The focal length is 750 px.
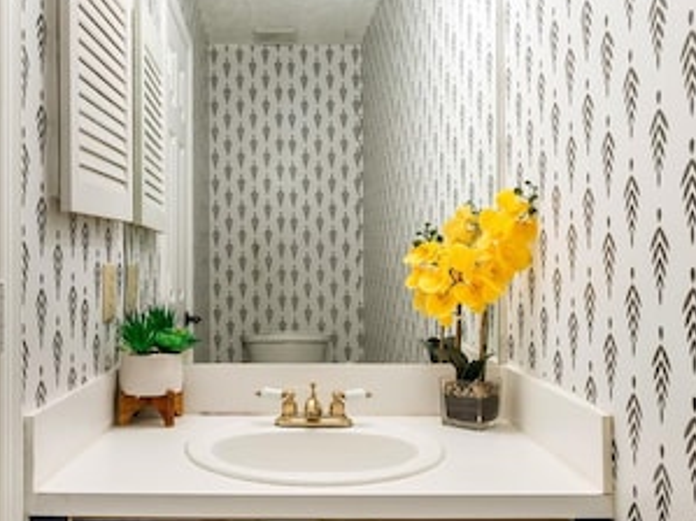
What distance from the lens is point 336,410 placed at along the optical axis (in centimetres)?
170

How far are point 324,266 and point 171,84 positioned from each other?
592 millimetres

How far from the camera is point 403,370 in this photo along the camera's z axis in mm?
1850

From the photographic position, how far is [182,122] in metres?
1.85

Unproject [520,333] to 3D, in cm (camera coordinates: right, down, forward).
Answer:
(38, 16, 173)

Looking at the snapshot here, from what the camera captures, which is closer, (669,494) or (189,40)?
(669,494)

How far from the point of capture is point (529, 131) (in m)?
1.63

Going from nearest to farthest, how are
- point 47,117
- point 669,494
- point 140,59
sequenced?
point 669,494 → point 47,117 → point 140,59

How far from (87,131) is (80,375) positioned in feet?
1.56

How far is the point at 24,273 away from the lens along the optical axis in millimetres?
1132

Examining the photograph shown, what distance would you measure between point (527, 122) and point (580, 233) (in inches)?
14.8

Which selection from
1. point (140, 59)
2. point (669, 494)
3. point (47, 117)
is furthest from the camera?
point (140, 59)

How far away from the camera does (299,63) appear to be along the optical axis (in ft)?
6.10

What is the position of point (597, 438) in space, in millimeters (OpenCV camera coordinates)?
(397, 288, 1264)

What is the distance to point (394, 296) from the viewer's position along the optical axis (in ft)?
6.03

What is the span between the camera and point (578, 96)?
53.3 inches

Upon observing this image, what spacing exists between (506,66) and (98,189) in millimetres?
985

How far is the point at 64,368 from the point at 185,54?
2.92 ft

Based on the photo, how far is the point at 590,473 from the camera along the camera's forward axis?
4.24ft

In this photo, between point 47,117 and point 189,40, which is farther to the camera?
point 189,40

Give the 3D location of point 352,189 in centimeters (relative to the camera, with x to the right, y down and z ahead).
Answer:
(1, -18, 186)

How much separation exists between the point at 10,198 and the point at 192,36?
92 centimetres

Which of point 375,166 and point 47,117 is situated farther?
point 375,166
